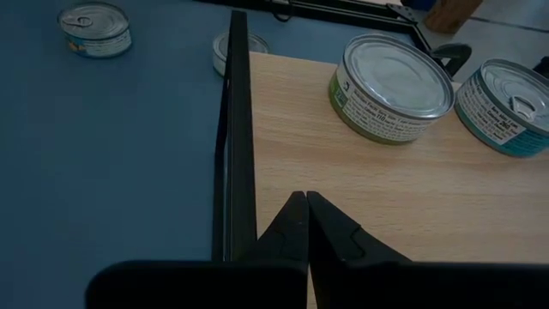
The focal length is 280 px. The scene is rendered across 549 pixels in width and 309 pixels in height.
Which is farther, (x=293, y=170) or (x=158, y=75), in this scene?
(x=158, y=75)

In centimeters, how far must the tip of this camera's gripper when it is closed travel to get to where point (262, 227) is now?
5.2

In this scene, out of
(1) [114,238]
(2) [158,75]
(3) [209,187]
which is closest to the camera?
(1) [114,238]

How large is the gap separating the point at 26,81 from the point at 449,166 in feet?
1.522

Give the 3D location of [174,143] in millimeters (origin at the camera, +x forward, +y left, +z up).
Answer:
(338, 123, 14)

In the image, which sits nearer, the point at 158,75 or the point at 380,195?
the point at 380,195

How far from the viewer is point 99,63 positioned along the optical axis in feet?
1.242

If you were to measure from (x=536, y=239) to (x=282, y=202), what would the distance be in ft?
0.589

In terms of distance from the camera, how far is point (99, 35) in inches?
14.13

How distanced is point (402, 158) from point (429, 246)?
6.2 centimetres

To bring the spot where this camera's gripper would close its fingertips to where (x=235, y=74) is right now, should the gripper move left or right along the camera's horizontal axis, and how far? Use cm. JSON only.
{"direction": "left", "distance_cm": 3.4}

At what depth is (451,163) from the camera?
21.0 centimetres

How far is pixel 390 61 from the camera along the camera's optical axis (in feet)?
0.682

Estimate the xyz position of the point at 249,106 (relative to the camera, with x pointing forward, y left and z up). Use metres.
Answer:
(0.150, 0.015, 0.026)

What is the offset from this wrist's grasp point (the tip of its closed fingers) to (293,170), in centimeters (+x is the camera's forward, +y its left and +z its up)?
(6.6, 0.0, 0.9)

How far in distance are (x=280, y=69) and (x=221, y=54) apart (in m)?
0.205

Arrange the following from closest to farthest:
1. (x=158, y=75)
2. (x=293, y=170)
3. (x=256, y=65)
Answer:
(x=293, y=170) < (x=256, y=65) < (x=158, y=75)

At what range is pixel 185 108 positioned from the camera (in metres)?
0.370

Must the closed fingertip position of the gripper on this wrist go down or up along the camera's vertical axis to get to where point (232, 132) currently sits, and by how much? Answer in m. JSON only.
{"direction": "up", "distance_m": 0.030}

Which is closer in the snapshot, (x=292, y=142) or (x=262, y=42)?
(x=292, y=142)

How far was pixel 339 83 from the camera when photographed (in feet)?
0.652

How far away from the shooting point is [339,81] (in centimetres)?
19.9

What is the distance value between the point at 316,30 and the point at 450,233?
46.9 cm

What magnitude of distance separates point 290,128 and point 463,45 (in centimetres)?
54.6

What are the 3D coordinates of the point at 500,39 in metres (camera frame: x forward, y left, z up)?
(2.659, -2.147, 1.111)

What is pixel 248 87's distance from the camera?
0.516ft

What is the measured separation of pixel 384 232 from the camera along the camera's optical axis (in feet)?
0.544
